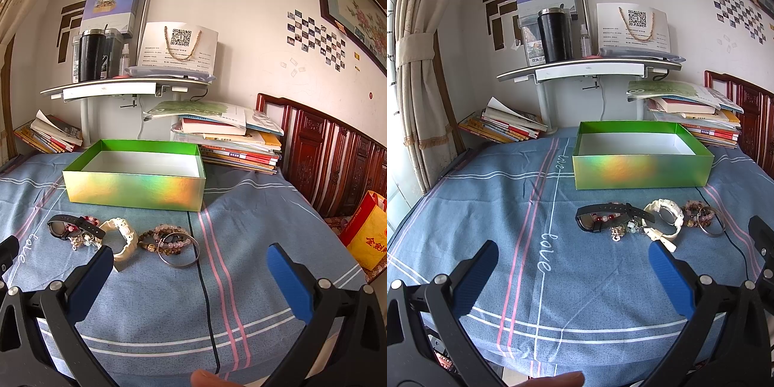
From the cloth near [484, 208] to the spot at [610, 273] it is 27.0 cm.
From the spot at [426, 121] to the spot at [705, 220] it is 69.7 cm.
From the spot at [482, 186] to the spot at [685, 220] it is 43.4 cm.
